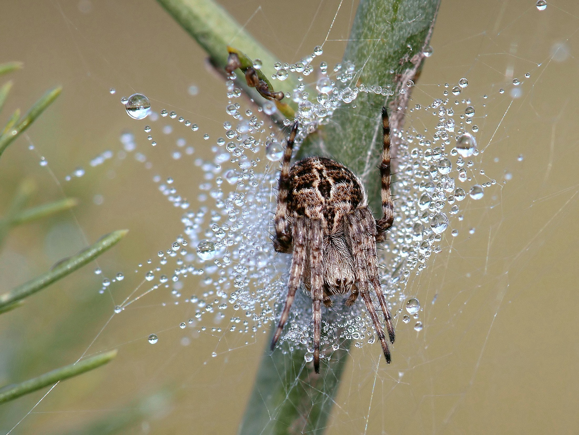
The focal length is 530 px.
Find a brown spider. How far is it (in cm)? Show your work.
Location: (332, 235)
Opposite edges: (297, 124), (318, 371)
Size in the image = sqrt((318 - 297)^2 + (371 - 124)^2) = 248 px
True size ≈ 1.2 cm
Depth = focal length * true size / size in the image = 530 * 1.2 / 248 = 2.6 cm
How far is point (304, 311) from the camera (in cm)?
2.8
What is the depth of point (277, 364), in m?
0.02
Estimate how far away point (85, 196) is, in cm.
2.6
